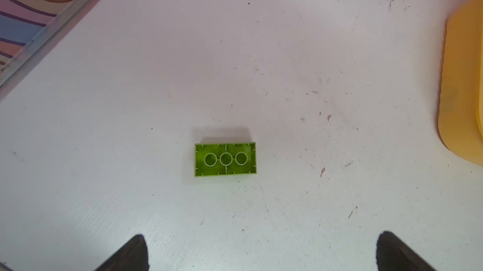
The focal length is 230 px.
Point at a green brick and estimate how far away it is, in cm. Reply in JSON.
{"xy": [219, 158], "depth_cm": 24.1}
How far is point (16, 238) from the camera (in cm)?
21.4
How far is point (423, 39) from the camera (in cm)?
34.2
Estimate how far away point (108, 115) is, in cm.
24.9
